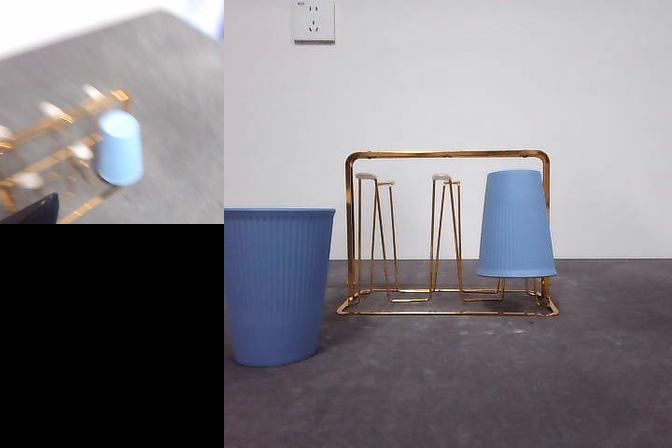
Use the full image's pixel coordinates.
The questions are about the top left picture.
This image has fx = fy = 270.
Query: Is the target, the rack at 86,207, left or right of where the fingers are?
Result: Left, judging by the image.
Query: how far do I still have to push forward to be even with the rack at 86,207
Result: 307mm.
